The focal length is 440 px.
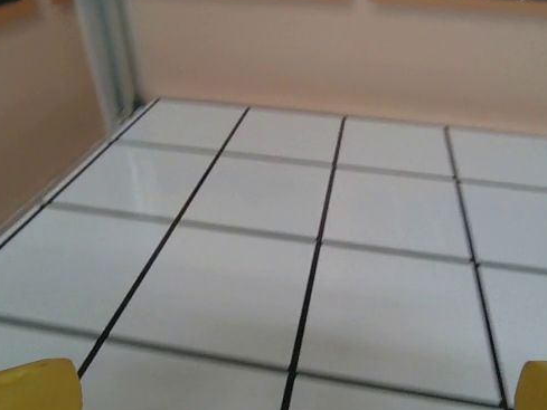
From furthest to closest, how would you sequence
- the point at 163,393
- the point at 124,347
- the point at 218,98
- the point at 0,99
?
1. the point at 218,98
2. the point at 0,99
3. the point at 124,347
4. the point at 163,393

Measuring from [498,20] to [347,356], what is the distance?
1.173 ft

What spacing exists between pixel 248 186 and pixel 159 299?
126 mm

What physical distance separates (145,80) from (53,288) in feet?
1.081

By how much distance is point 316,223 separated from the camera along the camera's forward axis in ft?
1.007

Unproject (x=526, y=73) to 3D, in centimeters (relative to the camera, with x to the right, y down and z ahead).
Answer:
(24.8, -13.0, 42.6)

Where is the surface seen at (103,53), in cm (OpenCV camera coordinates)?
(-18.0, -16.1, 47.9)

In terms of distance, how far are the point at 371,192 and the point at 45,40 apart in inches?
12.64

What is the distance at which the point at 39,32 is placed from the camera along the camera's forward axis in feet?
1.322

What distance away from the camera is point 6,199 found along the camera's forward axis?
357 mm

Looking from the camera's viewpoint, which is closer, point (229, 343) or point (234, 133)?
point (229, 343)

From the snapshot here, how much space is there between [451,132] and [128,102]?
0.351m

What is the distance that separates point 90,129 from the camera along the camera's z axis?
474 millimetres

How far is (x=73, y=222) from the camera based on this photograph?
12.10 inches

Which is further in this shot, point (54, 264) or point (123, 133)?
point (123, 133)

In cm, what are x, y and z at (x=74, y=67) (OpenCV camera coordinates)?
(-19.8, -13.6, 45.0)

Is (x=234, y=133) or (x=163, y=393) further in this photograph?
(x=234, y=133)

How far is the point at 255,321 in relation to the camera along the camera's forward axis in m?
0.237

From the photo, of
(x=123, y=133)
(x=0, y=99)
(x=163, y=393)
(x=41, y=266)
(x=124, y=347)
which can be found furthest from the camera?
(x=123, y=133)

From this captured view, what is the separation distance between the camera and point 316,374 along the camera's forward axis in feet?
0.688

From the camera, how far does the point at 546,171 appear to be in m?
0.364

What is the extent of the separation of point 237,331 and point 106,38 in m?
0.376

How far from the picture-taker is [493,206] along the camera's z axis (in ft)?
1.060
